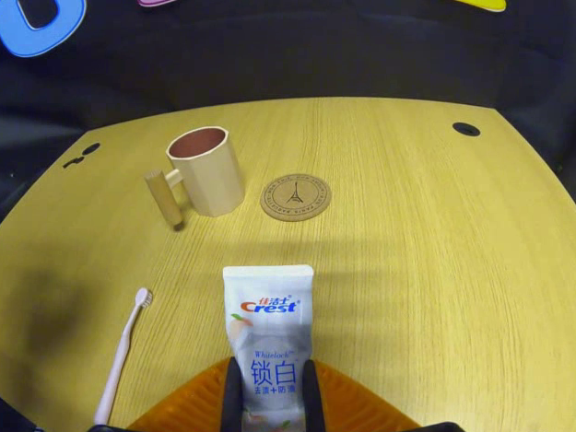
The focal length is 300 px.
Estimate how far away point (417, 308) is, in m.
0.255
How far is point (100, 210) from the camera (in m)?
0.458
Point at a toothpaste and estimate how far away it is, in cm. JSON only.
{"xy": [268, 339], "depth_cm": 13.2}
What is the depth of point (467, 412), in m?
0.172
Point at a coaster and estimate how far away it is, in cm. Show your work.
Position in the image: (295, 197)
Edge pixels: (262, 198), (331, 198)
Size in the image = 331 − 262 = 69 px
Physical size ≈ 9.3 cm
Distance = focal length × physical size / size in the image = 300 × 9.3 / 69 = 40.4 cm
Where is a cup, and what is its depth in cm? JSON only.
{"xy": [205, 170], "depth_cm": 33.4}
